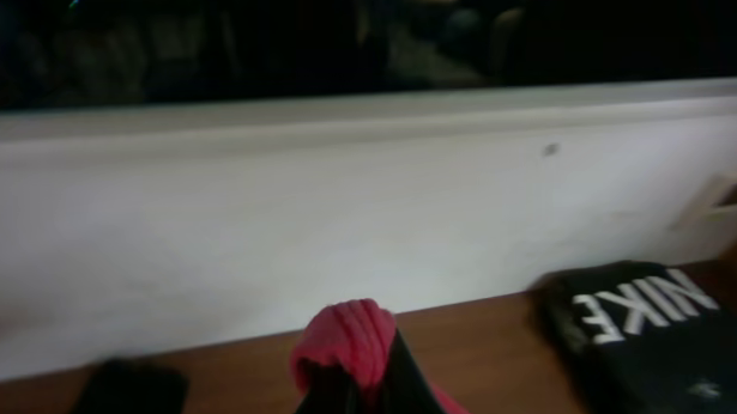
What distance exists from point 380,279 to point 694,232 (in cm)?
61.8

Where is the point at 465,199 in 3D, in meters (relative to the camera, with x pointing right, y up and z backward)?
(0.127, 0.010, -0.509)

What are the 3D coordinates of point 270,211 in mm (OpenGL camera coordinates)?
(-113, -5, -450)

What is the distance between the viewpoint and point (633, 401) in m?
0.520

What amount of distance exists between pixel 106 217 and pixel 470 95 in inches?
16.52

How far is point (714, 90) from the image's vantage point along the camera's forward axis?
1.725 ft

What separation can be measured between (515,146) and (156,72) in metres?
0.398

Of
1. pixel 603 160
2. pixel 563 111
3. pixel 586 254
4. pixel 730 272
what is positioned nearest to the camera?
pixel 563 111

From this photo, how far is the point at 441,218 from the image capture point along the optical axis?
1.725 ft

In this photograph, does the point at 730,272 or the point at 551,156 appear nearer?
the point at 551,156

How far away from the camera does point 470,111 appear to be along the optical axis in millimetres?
440

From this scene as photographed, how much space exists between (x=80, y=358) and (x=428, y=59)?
2.065 ft

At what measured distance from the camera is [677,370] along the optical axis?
548 mm

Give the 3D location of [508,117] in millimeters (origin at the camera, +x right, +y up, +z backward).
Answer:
(164, 104, -451)

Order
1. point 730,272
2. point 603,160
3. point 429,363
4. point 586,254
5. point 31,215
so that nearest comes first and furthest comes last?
point 31,215, point 603,160, point 429,363, point 586,254, point 730,272

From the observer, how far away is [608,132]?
1.592 feet

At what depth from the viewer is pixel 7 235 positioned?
1.293 feet

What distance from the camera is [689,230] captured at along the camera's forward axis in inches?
27.97

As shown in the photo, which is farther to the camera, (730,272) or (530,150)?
(730,272)

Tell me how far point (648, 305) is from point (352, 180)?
1.788 ft

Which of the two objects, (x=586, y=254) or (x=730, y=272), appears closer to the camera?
(x=586, y=254)

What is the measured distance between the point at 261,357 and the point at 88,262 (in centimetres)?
28.0

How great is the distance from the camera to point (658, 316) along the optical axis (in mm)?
609
